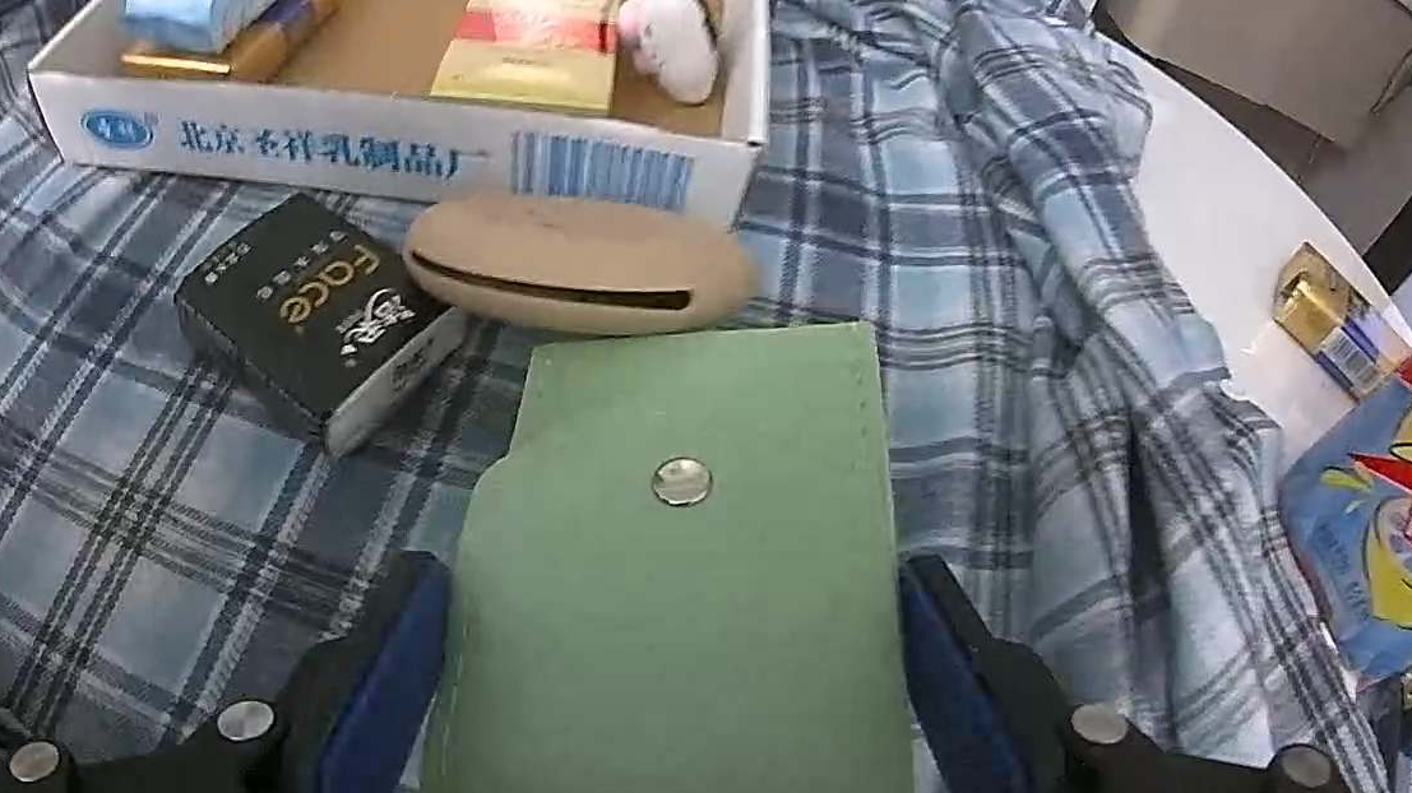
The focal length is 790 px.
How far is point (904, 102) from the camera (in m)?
0.284
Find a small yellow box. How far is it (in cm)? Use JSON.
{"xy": [1337, 321], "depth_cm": 23.9}
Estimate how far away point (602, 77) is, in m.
0.235
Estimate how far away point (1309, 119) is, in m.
1.191
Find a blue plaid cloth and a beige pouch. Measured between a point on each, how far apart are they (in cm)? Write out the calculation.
Blue plaid cloth: pixel (29, 341), depth ≈ 17.5 cm
Beige pouch: pixel (578, 277), depth ≈ 15.7 cm
Offset in the image plane ≈ 16.9 cm
Depth offset = 17.5 - 15.7 = 1.8 cm
Total distance = sqrt(offset in the image plane^2 + depth offset^2) = sqrt(16.9^2 + 1.8^2) = 17.0 cm
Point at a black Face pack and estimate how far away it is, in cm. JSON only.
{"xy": [316, 309], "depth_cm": 17.1}
